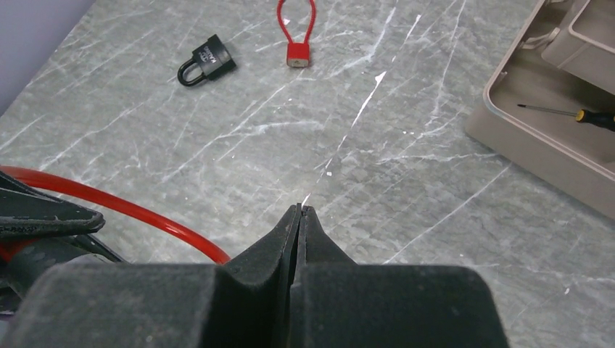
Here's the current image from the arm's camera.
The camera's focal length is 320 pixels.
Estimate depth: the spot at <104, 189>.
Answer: About 46.8 cm from the camera.
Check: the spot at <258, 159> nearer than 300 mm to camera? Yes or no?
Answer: no
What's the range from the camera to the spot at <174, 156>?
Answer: That's 47.0 cm.
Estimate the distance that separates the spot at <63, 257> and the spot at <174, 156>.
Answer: 38.5 cm or so.
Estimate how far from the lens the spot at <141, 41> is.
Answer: 52.0 cm.
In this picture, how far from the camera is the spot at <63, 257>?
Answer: Roughly 10.8 cm from the viewpoint.
